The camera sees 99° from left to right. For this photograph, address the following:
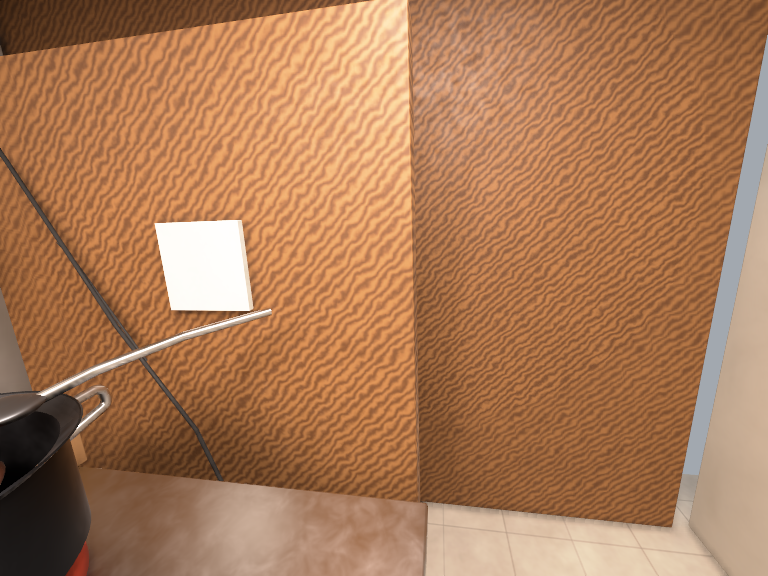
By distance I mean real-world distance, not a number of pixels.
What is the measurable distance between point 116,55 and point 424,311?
1411 mm

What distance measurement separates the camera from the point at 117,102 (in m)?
1.03

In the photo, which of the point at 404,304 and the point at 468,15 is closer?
the point at 404,304

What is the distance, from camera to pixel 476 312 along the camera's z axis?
4.938 feet

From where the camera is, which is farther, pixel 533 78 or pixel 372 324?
pixel 533 78

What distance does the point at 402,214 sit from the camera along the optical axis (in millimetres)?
969

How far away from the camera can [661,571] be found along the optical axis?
1409mm

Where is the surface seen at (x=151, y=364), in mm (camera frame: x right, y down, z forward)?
(-887, 292, 1246)

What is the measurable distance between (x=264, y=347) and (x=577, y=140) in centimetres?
142.8

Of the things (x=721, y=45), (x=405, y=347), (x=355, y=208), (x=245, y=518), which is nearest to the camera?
(x=245, y=518)

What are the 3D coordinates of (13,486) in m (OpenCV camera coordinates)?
(-0.538, 0.288, 0.474)

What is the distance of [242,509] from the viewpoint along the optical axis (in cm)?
79.9

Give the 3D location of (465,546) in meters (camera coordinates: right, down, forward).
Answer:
(0.386, 1.225, 1.547)

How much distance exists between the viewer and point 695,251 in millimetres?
1307

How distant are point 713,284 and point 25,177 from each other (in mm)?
2628

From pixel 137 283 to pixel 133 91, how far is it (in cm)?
62.5

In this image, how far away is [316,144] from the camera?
96.3cm

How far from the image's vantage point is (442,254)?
1470 millimetres

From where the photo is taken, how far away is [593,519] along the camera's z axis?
1655 millimetres

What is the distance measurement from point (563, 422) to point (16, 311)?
2391mm

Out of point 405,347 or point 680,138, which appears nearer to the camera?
point 405,347

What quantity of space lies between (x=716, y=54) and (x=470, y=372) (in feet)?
4.96

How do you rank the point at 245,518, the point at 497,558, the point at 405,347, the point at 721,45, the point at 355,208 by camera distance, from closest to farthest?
the point at 245,518 < the point at 355,208 < the point at 405,347 < the point at 721,45 < the point at 497,558
